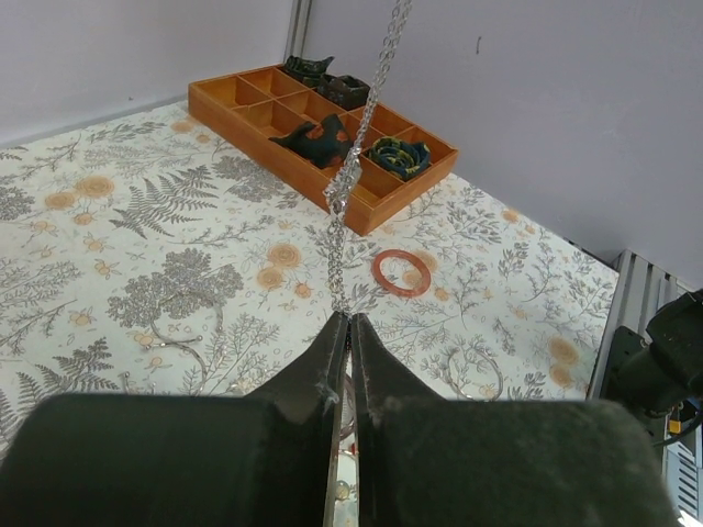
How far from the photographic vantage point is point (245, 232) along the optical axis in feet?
1.686

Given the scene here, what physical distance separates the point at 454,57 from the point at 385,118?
15.1 centimetres

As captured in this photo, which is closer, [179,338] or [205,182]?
[179,338]

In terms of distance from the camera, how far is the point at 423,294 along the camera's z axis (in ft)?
1.712

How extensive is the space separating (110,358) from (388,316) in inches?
10.89

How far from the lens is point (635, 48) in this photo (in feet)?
1.928

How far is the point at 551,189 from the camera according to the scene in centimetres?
74.0

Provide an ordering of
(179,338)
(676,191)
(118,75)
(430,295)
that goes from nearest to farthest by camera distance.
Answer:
(179,338) → (430,295) → (118,75) → (676,191)

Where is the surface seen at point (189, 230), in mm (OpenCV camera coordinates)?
(-190, -46, 493)

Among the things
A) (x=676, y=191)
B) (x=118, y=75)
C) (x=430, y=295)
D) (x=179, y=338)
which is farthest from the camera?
(x=676, y=191)

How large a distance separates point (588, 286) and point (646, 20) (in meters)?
0.368

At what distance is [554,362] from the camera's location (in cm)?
50.2

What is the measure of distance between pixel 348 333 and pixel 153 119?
0.624m

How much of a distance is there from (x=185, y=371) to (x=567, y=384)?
0.410 metres

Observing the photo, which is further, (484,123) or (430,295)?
(484,123)

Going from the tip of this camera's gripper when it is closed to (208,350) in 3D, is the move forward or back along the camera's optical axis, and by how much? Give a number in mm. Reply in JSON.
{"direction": "forward", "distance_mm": 248}

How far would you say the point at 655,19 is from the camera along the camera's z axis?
56.4cm

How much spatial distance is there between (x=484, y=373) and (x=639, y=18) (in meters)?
0.526

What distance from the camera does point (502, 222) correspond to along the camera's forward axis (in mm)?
679

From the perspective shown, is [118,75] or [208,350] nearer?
[208,350]

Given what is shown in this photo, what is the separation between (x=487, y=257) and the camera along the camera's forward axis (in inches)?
23.89

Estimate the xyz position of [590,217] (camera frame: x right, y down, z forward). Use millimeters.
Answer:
(406, -89, 729)

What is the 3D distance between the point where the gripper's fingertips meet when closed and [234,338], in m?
0.291

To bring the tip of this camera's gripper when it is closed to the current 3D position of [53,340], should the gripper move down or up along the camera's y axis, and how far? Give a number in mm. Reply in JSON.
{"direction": "down", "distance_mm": 43}

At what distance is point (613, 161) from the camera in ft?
2.198

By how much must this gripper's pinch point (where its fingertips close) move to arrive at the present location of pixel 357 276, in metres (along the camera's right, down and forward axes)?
(0.008, -0.011, 0.364)

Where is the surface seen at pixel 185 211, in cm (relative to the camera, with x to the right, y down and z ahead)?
(-20.3, -7.0, 51.2)
